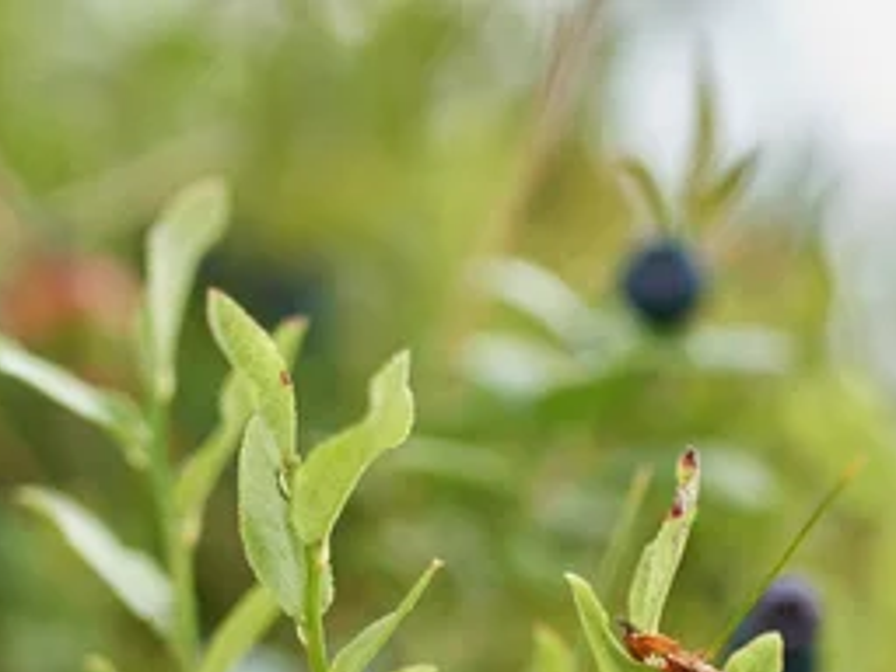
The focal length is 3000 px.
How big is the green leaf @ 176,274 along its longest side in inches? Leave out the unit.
0.7
